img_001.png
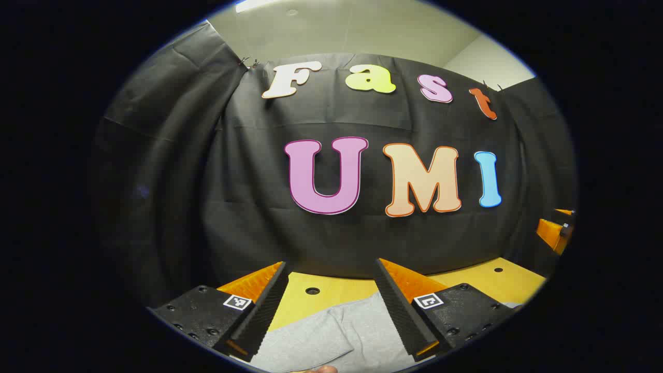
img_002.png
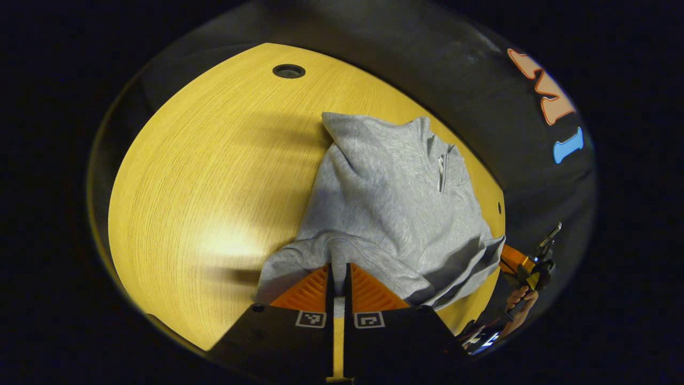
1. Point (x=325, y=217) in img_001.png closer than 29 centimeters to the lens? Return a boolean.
false
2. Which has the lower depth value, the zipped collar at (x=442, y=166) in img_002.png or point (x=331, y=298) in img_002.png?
Looks like point (x=331, y=298) in img_002.png.
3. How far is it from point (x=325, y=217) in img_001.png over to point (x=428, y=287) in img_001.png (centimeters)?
Looks like 54.2 centimeters.
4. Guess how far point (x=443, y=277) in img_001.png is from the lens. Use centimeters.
About 47.8 centimeters.
